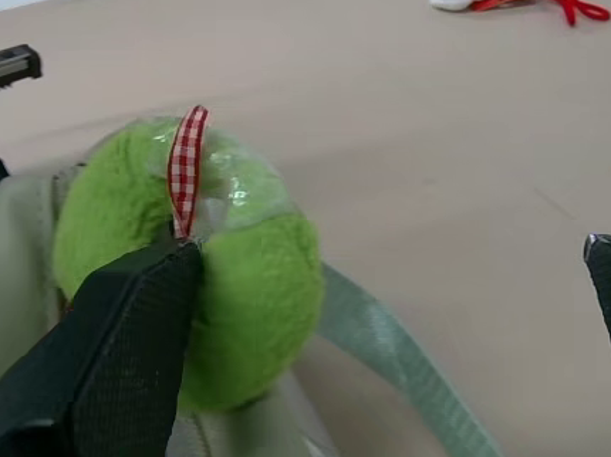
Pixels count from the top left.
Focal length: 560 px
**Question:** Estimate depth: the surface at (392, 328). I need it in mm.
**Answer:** 295 millimeters.

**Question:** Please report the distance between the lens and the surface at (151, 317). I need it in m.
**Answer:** 0.078 meters.

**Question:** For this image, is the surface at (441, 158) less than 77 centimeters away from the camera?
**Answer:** Yep.

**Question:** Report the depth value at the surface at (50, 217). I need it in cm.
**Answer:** 14.4 centimeters.

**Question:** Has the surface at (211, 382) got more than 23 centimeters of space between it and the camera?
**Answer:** Nope.

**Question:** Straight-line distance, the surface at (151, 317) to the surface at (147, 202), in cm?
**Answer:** 4.7 centimeters.

